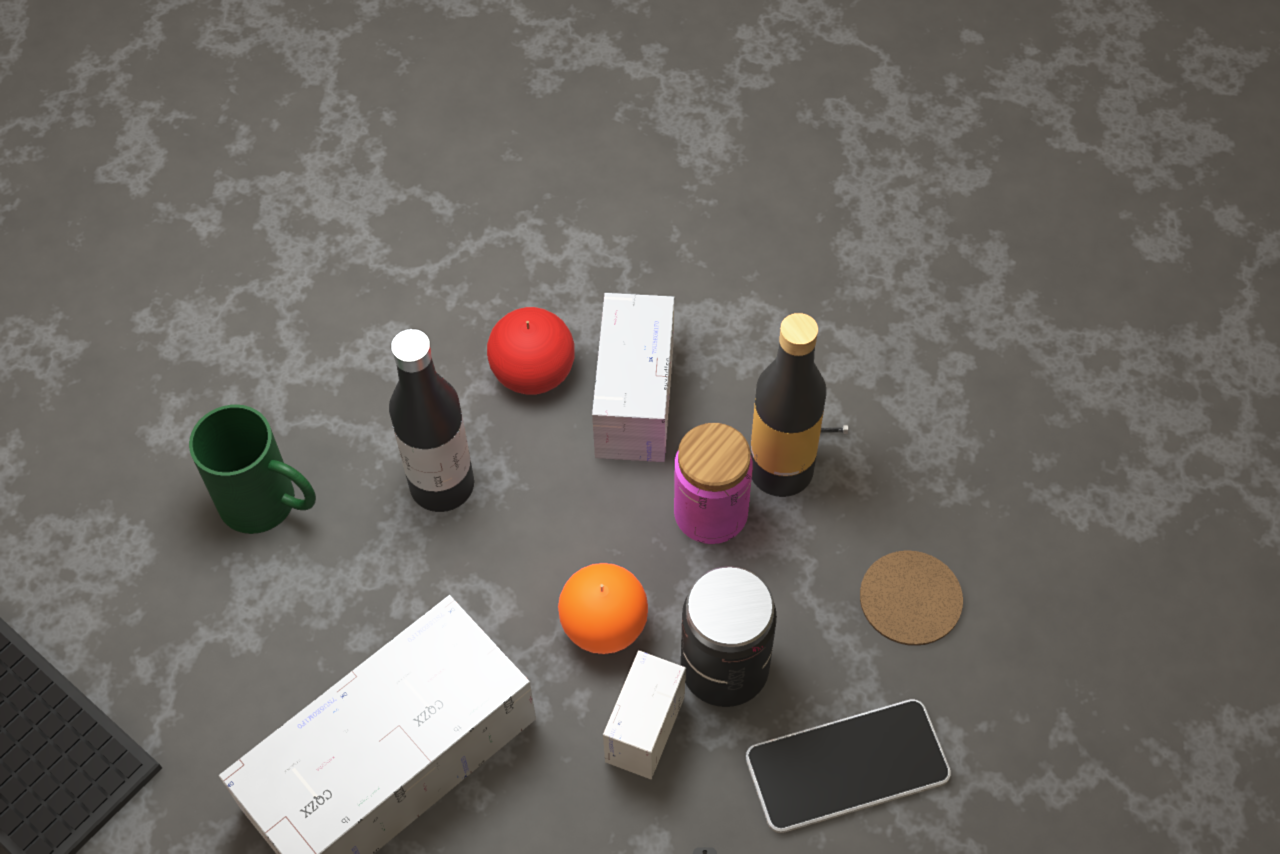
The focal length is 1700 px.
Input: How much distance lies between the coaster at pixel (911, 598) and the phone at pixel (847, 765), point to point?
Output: 0.6 feet
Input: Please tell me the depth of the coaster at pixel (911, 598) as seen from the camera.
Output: 4.9 feet
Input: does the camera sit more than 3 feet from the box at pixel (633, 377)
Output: yes
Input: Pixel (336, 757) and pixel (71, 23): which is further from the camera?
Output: pixel (71, 23)
